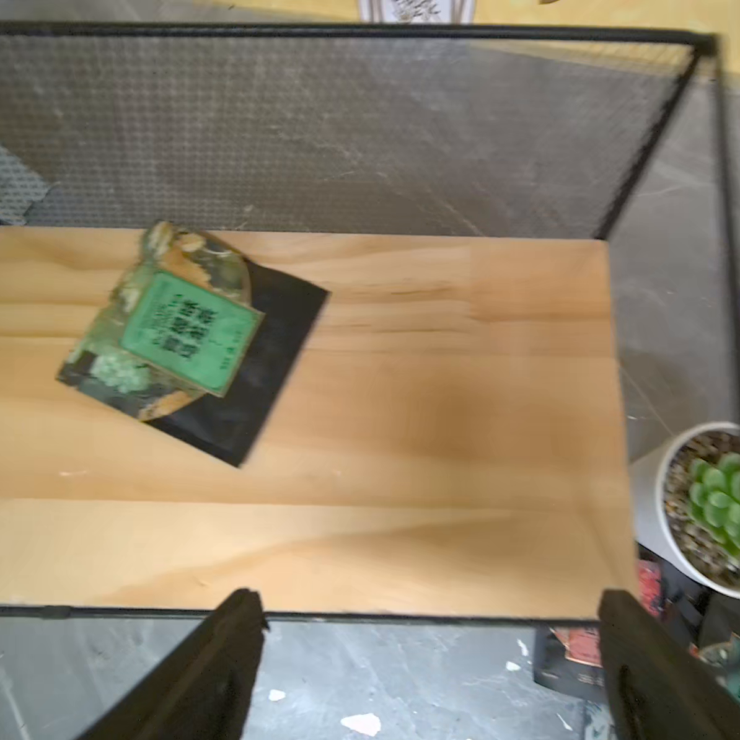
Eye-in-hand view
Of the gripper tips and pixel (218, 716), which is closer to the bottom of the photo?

Pixel (218, 716) is nearer the bottom of the photo than the gripper tips.

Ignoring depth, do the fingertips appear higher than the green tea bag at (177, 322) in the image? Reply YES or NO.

NO.

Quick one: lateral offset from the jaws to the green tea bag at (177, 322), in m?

Just about 0.106 meters to the left.

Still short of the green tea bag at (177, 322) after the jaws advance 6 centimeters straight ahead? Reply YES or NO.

YES

